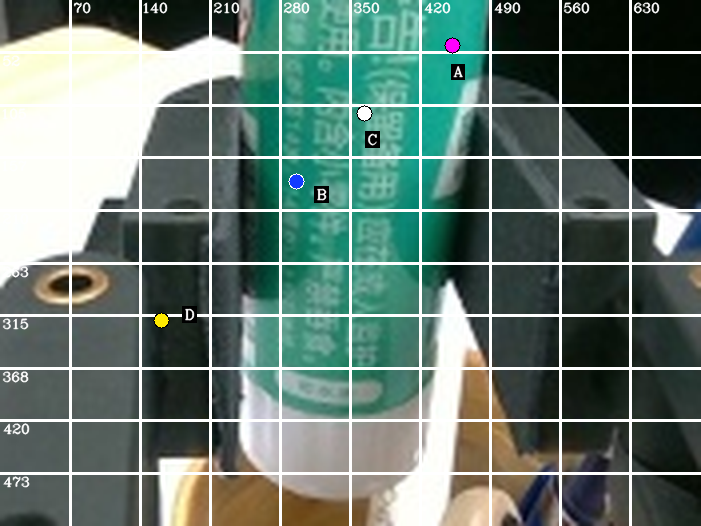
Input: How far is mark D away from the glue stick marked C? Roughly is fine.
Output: 0.03 meters
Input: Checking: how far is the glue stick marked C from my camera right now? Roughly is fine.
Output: 0.09 meters
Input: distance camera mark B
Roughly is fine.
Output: 0.09 meters
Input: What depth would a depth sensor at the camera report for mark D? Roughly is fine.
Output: 0.08 meters
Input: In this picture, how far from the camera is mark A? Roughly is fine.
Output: 0.09 meters
